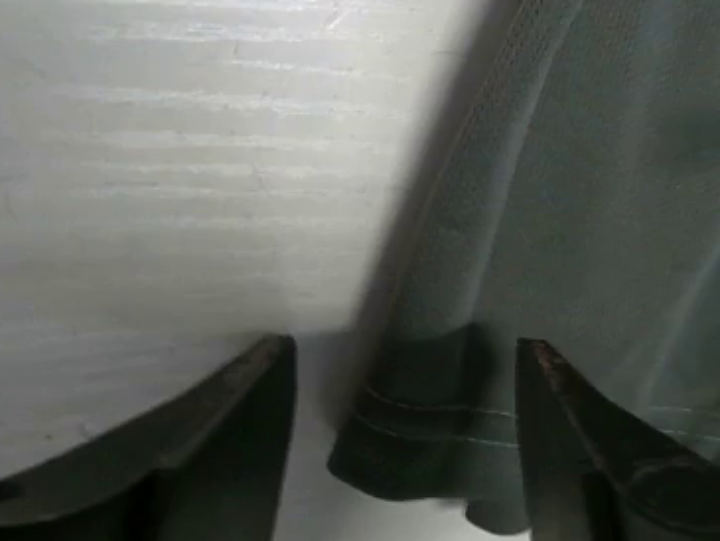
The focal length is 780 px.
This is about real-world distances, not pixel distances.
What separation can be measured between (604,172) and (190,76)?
90mm

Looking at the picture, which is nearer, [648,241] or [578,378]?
[578,378]

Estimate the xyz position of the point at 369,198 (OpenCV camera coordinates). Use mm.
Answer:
(2, -14, 147)

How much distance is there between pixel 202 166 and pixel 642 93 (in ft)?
0.31

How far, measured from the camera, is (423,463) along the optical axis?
0.17m

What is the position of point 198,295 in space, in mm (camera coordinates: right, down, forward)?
(-28, 4, 141)

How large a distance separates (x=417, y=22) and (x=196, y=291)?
0.06m

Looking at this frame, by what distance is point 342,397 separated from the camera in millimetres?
161

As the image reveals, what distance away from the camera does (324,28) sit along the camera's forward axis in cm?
13.2

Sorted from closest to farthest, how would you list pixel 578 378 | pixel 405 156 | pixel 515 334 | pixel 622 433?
pixel 622 433 → pixel 578 378 → pixel 405 156 → pixel 515 334

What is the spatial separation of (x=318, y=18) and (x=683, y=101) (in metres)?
0.09

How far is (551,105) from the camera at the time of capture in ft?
0.51

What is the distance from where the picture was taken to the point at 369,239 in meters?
0.15

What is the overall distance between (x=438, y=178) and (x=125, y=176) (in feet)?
0.19

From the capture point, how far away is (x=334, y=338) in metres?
0.16

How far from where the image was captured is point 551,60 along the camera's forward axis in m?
0.15

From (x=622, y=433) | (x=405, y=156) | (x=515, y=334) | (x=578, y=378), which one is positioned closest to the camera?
(x=622, y=433)

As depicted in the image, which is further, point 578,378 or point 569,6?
point 569,6

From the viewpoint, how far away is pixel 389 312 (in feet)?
0.52

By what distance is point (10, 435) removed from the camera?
0.14 meters

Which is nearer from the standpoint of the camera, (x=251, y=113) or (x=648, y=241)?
(x=251, y=113)

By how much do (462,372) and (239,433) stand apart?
0.07 meters

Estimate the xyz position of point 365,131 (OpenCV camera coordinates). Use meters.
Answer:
(0.001, -0.025, 0.142)
